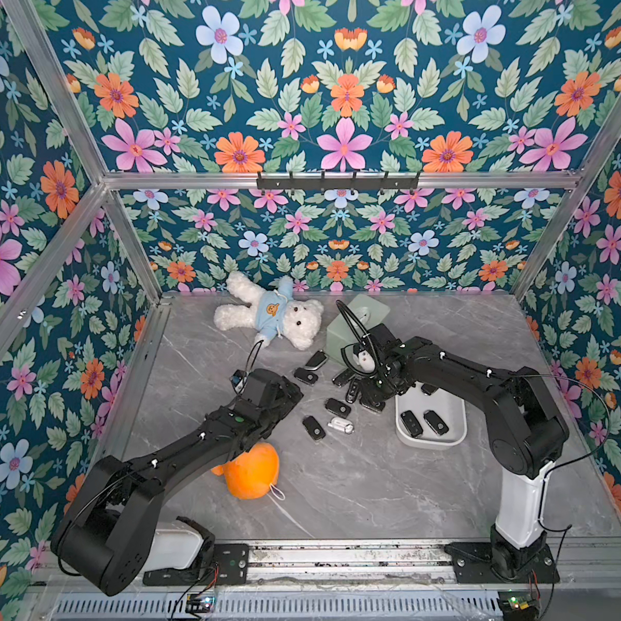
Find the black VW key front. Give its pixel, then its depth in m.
(315, 432), 0.919 m
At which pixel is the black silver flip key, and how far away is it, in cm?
(319, 359), 104.7 cm
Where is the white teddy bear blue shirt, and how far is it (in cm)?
(277, 314), 106.7 cm
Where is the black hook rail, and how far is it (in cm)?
(355, 183), 93.4 cm
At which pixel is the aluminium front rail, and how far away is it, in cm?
(357, 563), 76.2 cm
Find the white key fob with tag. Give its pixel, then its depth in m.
(346, 426), 0.931 m
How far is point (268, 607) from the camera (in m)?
0.711
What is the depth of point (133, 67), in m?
0.771
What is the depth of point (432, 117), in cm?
84.7
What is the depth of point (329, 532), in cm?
79.7
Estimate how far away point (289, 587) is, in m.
0.729
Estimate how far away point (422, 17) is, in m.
0.705
